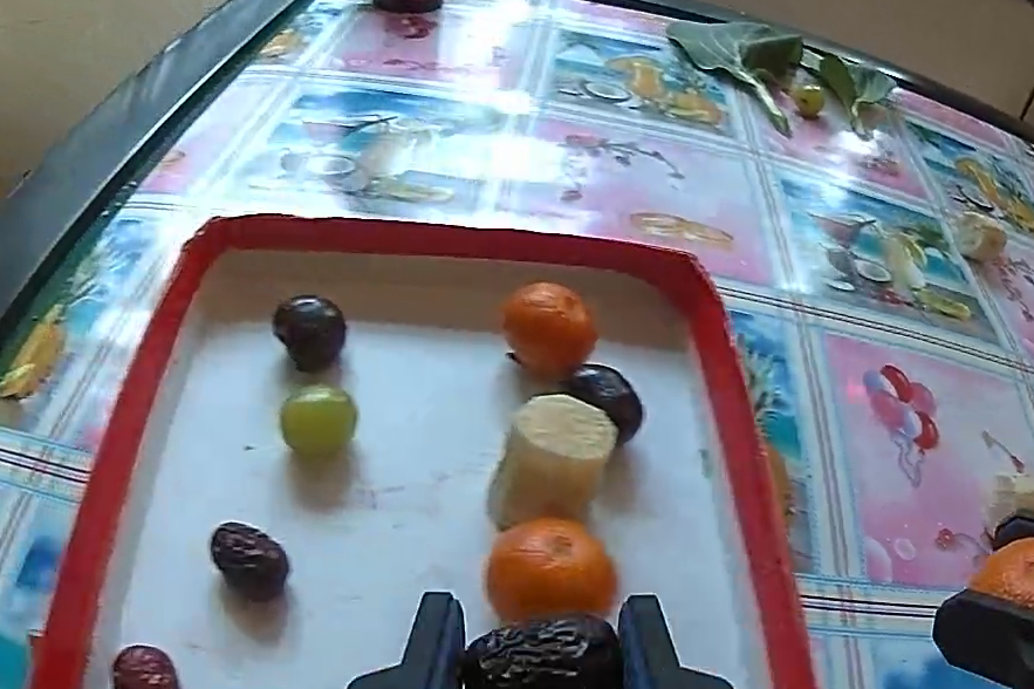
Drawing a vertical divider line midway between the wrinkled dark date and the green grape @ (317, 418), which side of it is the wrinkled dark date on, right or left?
right
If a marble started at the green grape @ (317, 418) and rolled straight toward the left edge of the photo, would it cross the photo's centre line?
no
